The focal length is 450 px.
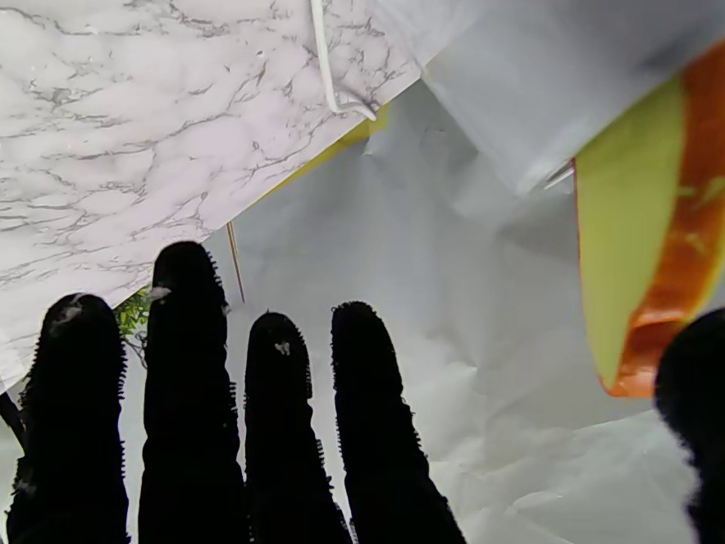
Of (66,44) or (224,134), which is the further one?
(224,134)

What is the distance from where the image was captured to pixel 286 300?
72.4cm

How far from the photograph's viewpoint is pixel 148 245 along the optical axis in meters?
0.424

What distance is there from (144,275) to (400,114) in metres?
0.539

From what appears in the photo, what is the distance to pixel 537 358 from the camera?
738mm

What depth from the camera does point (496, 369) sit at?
2.500 ft

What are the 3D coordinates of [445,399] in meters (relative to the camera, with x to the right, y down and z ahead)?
(0.133, 0.210, 0.758)

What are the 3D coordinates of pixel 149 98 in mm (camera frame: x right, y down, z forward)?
(-126, -103, 252)

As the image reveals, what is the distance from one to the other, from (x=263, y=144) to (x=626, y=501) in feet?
2.202

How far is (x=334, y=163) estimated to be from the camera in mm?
762

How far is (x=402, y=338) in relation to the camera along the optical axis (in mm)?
747

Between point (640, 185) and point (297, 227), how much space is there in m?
0.649

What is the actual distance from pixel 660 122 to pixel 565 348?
2.231 ft

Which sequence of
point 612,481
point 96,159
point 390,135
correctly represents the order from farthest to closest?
point 390,135 > point 612,481 > point 96,159

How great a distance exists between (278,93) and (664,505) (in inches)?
27.72

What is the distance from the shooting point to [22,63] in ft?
0.594

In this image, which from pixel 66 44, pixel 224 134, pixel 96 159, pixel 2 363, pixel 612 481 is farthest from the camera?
pixel 612 481

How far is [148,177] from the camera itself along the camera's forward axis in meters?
0.323

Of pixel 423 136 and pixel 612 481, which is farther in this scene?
pixel 423 136

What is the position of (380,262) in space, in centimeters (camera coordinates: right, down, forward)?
(2.6, -1.6, 75.7)

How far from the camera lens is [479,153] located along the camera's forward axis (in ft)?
2.602

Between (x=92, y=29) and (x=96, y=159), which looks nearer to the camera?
(x=92, y=29)
